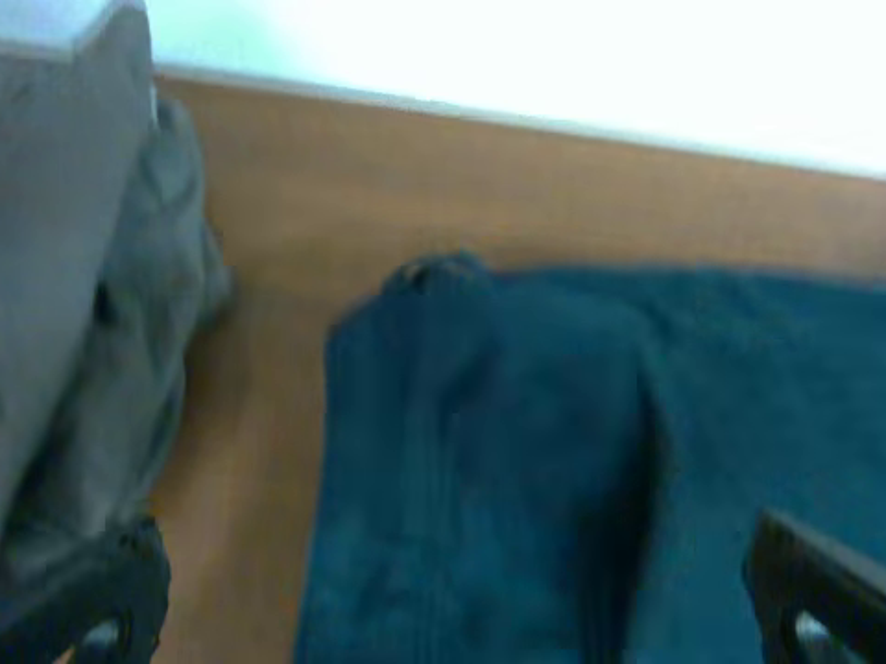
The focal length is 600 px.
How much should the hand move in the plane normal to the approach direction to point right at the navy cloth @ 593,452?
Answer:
Go 2.2 inches right and 3.3 inches down.
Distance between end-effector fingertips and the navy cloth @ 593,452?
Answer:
About 6.7 inches straight-line.
